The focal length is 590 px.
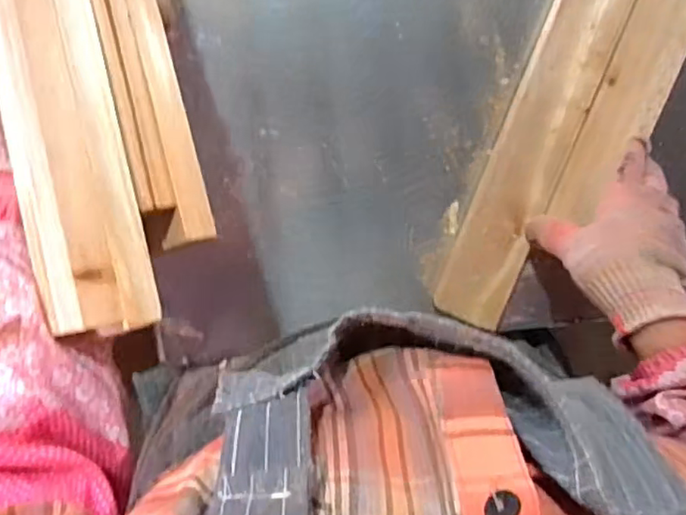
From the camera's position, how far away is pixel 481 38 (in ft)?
1.57

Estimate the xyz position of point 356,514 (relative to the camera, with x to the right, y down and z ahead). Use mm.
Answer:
(6, 88, 217)

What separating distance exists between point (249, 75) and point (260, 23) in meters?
0.04

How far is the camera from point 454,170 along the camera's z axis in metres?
0.51

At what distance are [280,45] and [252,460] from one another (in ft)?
1.16

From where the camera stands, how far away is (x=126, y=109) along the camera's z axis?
309mm

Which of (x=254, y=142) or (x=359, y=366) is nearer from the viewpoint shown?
(x=359, y=366)

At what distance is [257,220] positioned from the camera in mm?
511

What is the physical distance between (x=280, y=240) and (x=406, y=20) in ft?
0.70

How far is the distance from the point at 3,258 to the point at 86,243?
6.8cm

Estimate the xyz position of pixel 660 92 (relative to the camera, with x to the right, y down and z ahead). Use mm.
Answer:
(272, -142, 478)

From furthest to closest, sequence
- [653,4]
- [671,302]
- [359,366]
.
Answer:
1. [653,4]
2. [671,302]
3. [359,366]

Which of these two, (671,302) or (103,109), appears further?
(671,302)

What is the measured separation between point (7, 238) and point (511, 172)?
369mm

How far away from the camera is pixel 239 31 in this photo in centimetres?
46.9

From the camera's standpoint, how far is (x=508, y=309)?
54.0 cm

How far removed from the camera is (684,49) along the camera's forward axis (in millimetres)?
469

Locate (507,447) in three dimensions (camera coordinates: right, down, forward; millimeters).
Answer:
(60, 67, 216)

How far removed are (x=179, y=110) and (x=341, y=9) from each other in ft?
0.68

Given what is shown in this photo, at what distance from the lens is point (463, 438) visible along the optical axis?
0.740ft

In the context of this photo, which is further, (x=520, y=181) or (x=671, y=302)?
(x=520, y=181)

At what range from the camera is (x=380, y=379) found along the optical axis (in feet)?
0.87

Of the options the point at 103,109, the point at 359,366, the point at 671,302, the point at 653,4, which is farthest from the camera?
the point at 653,4
